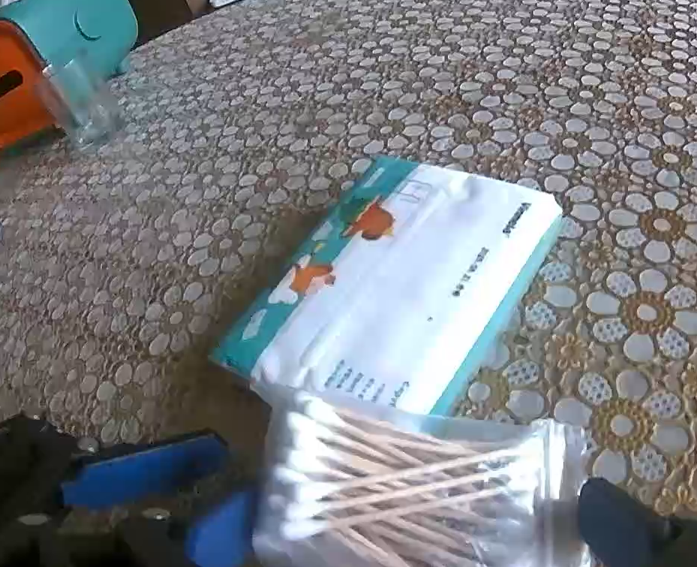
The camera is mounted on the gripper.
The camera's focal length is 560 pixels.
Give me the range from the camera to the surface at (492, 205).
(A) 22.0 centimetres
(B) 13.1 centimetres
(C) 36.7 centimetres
(A)
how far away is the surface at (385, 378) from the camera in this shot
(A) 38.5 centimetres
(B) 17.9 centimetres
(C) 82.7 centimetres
(B)
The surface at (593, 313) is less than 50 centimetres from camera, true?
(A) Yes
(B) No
(A)
